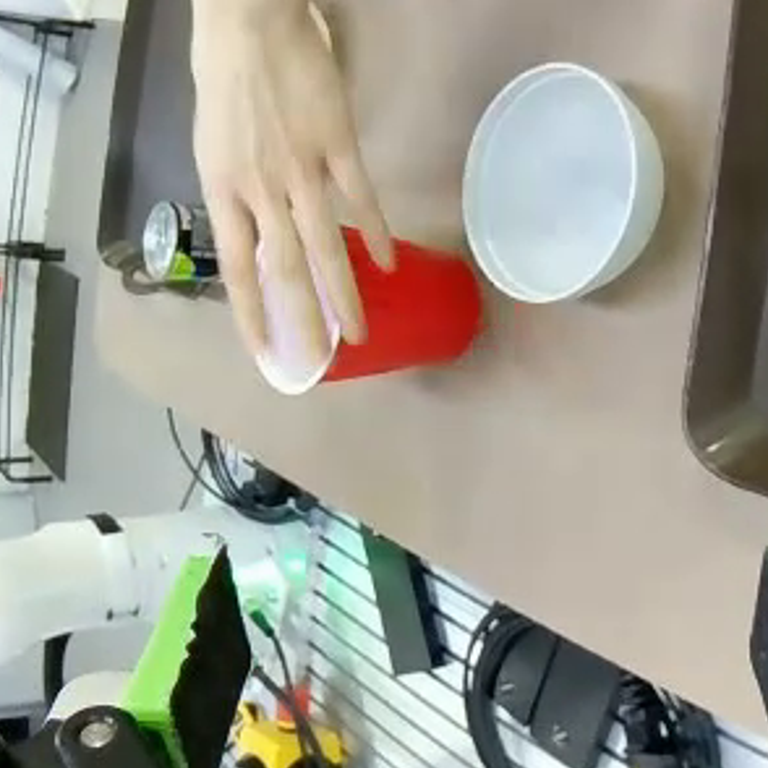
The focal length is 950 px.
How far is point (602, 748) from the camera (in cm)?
64.2
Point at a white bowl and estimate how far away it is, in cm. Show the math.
Pixel: (562, 184)
Opposite edges: (562, 64), (562, 299)
Size in pixels = 299 - 64 = 235 px
Physical size ≈ 11.4 cm
Distance from the camera = focal length * physical size / size in pixels = 950 * 11.4 / 235 = 46.1 cm
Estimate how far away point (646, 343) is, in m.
0.452
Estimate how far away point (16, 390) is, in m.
4.297
